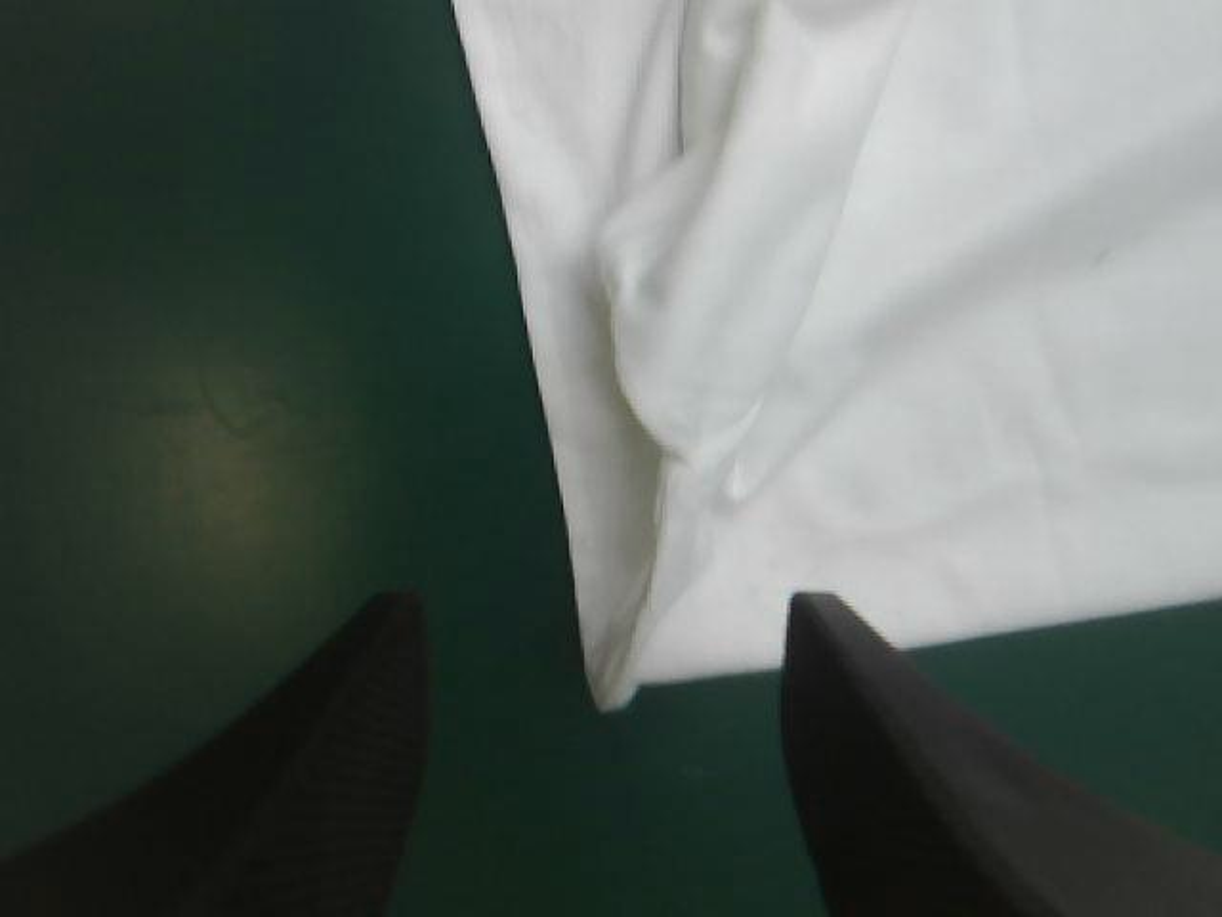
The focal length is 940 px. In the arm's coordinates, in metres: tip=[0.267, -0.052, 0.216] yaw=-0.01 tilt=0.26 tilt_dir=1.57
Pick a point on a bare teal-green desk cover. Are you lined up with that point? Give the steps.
Bare teal-green desk cover: pixel (270, 402)
Going straight down, the gripper lands at: (609, 482)
Gap right in the image: about -0.089 m
Gap up in the image: about 0.024 m
Image right, in the arm's axes = (cos(yaw), sin(yaw)) = (cos(-0.01), sin(-0.01)) = (1.000, -0.010)
Image up, in the arm's axes = (-sin(yaw), cos(yaw)) = (0.010, 1.000)
Move = gap right * image right + gap up * image up = -0.089 * (1.000, -0.010) + 0.024 * (0.010, 1.000) = (-0.089, 0.025) m
New position = tip + move = (0.267, -0.052) + (-0.089, 0.025) = (0.178, -0.027) m
Length of the move = sqrt((-0.089)^2 + 0.025^2) = 0.092 m
Lined up (within 0.02 m)? 0.092 >= 0.02, so no
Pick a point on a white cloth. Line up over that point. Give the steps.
White cloth: pixel (871, 262)
Going straight down, the gripper lands at: (609, 482)
Gap right in the image: about 0.069 m
Gap up in the image: about 0.056 m
Image right, in the arm's axes = (cos(yaw), sin(yaw)) = (cos(-0.01), sin(-0.01)) = (1.000, -0.010)
Image up, in the arm's axes = (-sin(yaw), cos(yaw)) = (0.010, 1.000)
Move = gap right * image right + gap up * image up = 0.069 * (1.000, -0.010) + 0.056 * (0.010, 1.000) = (0.070, 0.055) m
New position = tip + move = (0.267, -0.052) + (0.070, 0.055) = (0.337, 0.003) m
Length of the move = sqrt(0.070^2 + 0.055^2) = 0.089 m
Lined up before the move (within 0.02 m)? 0.089 >= 0.02, so no
